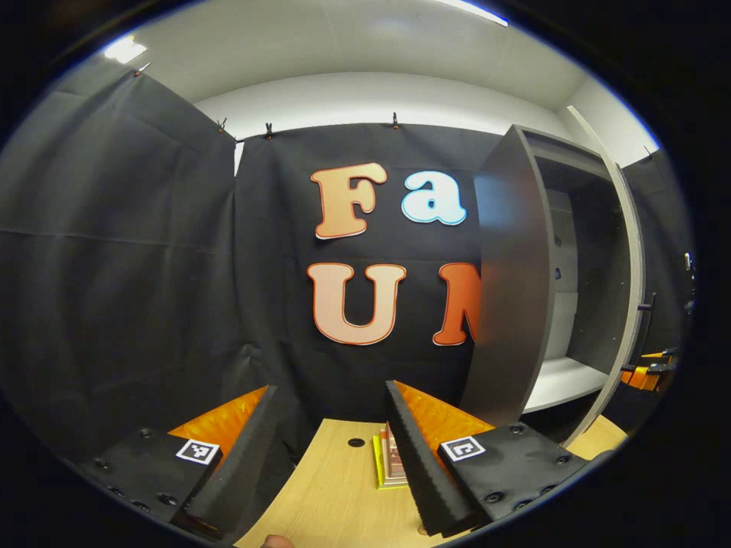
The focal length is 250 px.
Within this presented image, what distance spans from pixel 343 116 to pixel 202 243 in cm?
86.2

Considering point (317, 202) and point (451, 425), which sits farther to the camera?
point (317, 202)

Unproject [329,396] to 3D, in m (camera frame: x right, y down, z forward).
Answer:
(-0.122, 0.532, 0.819)

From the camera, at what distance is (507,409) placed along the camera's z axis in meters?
0.37

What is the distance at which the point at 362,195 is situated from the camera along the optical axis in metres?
0.83

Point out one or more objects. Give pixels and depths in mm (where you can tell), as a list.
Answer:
- wooden table (331, 487)
- cabinet (513, 289): 453 mm
- white shelf (563, 383)

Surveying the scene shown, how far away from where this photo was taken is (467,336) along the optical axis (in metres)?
0.75

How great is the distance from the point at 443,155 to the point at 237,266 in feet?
3.04

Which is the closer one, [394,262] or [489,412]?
[489,412]

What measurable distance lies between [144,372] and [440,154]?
1.25 meters

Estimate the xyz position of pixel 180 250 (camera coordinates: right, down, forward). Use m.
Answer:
(-0.517, -0.078, 0.542)

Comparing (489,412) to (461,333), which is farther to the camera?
(461,333)

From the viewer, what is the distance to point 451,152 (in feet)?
2.69

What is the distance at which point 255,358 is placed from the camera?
78.4 centimetres

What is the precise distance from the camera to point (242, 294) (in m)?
0.79

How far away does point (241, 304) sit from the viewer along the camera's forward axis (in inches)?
30.91

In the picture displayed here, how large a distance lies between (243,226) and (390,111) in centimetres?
87.9

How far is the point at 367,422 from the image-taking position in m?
0.77
